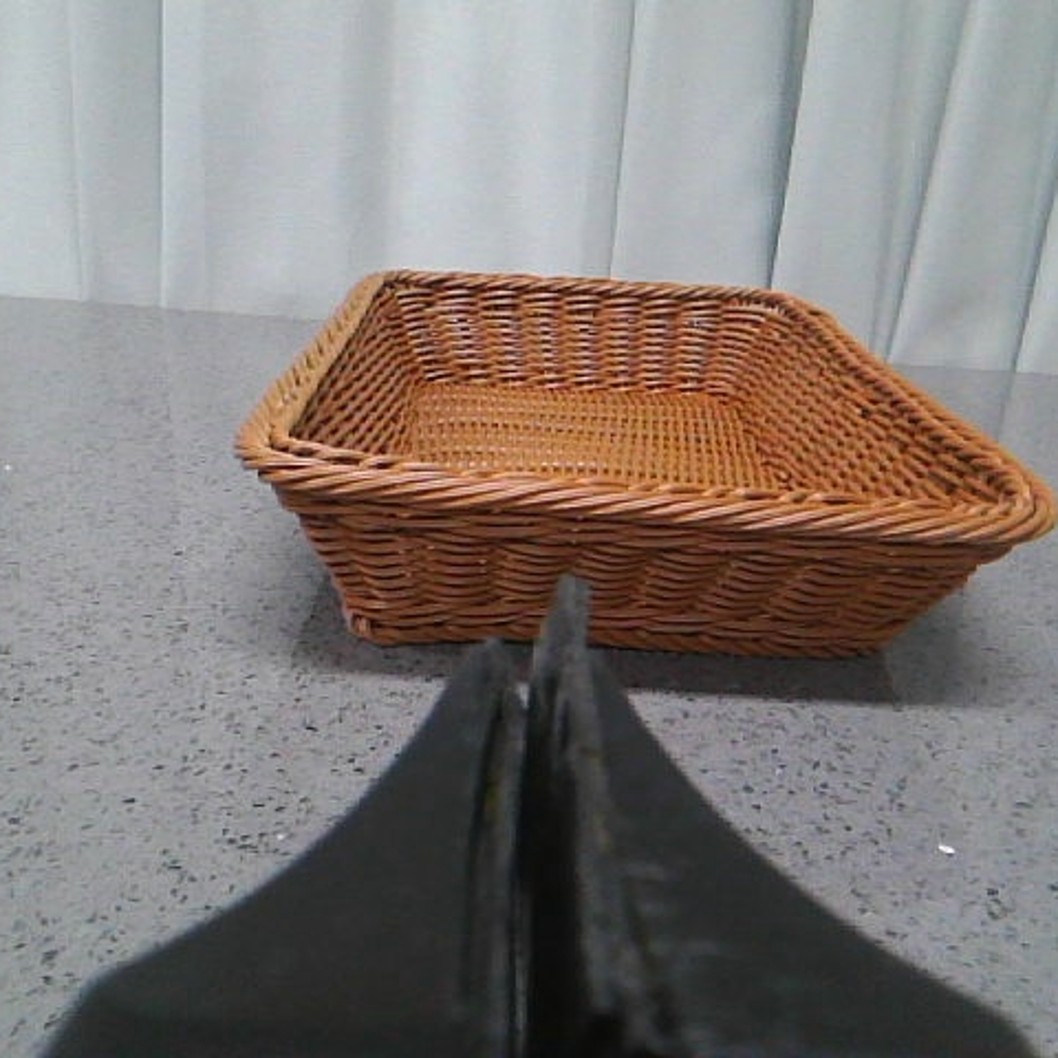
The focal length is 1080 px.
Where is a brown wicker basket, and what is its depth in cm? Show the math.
Location: (651, 576)
Edge pixels: (238, 453), (1036, 477)
Size in the image = √((1036 − 238)² + (477 − 453)²) = 798 px
Real size ≈ 23.9 cm
Distance = focal length × real size ÷ size in the image = 1080 × 23.9 ÷ 798 = 32.3 cm
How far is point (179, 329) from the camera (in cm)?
72.4
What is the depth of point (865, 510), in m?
0.30
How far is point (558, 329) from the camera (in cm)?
60.6
